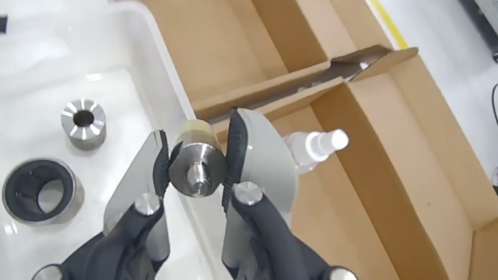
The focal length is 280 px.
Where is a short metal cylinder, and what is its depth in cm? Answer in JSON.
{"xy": [83, 118], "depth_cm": 25.4}
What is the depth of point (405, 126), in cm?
40.4
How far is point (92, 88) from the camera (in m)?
0.309
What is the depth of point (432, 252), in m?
0.309
